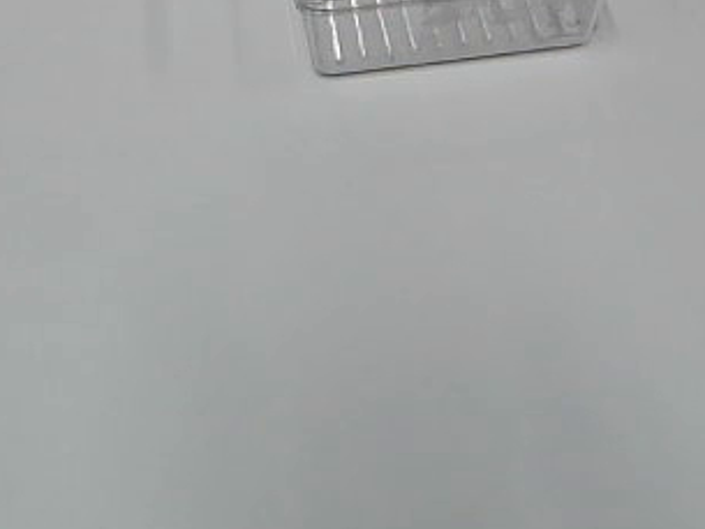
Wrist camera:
How far back from the lens is the point at <530, 458>?
A. 12.1 cm
B. 38.5 cm
C. 26.2 cm
D. 17.8 cm
Answer:
B
Need to know how much deeper the point at <327, 72> is than the point at <105, 363>.
A. 7.4 cm
B. 4.2 cm
Answer:
A
Q: distance between the point at <530, 458> and the point at <105, 363>?
A. 14.8 cm
B. 25.3 cm
Answer:
A
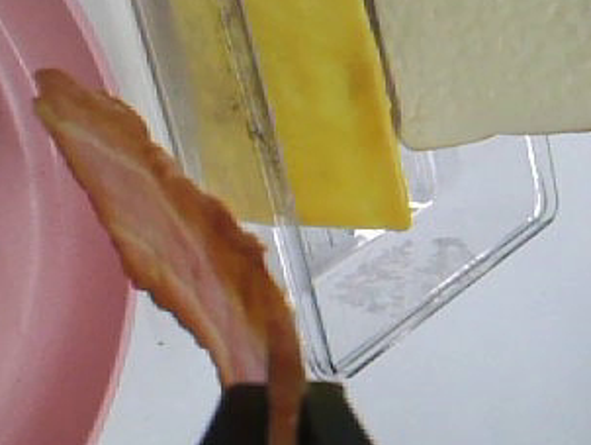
How far back from the lens is the point at <394, 298>?
A. 59.3 cm
B. 32.1 cm
Answer:
B
Need to know how much deeper the point at <208, 410> is than the point at <42, 410>.
A. 9.6 cm
B. 6.3 cm
Answer:
B
Q: distance between the point at <42, 410> and the point at <394, 298>?
A. 43.8 cm
B. 23.2 cm
C. 12.3 cm
D. 82.4 cm
Answer:
C
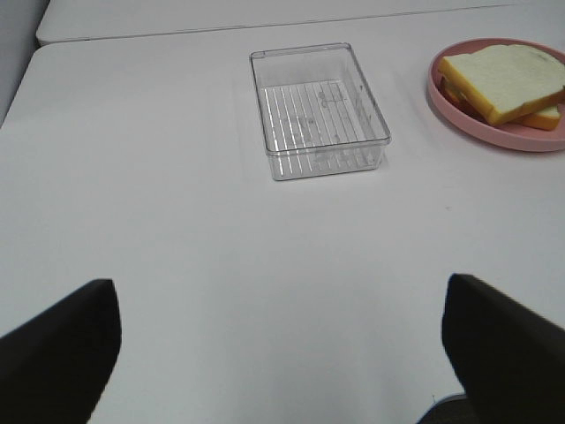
How far back from the lens is the point at <250, 375>?
A. 57.1 cm
B. 93.8 cm
C. 154.1 cm
D. 34.7 cm
Answer:
D
Need to know how much deeper the point at <248, 145> is than the point at <544, 258>.
A. 10.8 cm
B. 42.7 cm
C. 21.5 cm
D. 5.5 cm
Answer:
A
Q: distance between the point at <544, 258> and the point at <250, 375>?
A. 29.2 cm
B. 15.8 cm
C. 8.6 cm
Answer:
A
